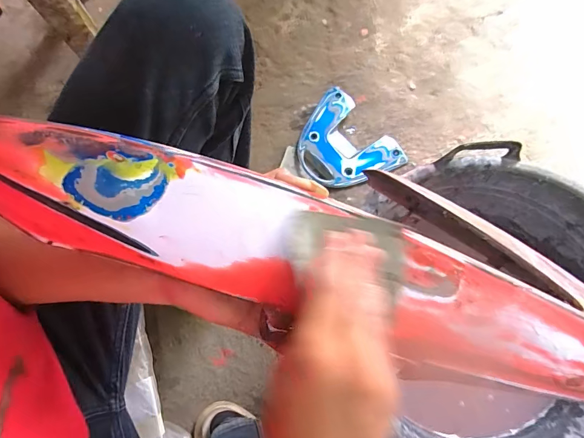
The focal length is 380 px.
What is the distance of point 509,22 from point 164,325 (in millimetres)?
988

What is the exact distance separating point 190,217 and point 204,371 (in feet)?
1.599

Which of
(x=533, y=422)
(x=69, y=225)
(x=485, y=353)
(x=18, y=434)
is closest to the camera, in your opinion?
(x=69, y=225)

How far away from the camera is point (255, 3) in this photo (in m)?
0.859

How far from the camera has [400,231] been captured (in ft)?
0.939

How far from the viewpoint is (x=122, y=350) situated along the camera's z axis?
0.369 m

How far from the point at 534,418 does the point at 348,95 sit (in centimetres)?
63.9

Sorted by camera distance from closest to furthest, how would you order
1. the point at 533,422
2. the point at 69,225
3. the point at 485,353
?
the point at 69,225 < the point at 485,353 < the point at 533,422

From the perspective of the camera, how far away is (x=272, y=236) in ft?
0.828

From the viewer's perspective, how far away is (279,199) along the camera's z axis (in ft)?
0.850

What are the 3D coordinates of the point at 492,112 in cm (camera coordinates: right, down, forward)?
(42.6, -22.8, 84.8)

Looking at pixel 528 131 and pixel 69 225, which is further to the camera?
pixel 528 131

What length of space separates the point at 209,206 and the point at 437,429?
0.558m

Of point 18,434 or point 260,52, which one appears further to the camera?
point 260,52

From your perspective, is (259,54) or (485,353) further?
(259,54)

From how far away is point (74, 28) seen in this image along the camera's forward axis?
48.1 centimetres

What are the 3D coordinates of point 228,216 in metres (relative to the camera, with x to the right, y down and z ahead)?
(-0.043, -0.002, 0.249)

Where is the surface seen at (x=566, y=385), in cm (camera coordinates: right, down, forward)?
(25.1, 15.4, 37.0)

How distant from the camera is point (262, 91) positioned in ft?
2.602

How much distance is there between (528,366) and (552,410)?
0.367 metres

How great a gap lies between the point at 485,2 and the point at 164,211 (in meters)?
0.989

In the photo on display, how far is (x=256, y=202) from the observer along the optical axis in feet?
0.836

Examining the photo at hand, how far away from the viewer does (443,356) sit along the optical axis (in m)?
0.302
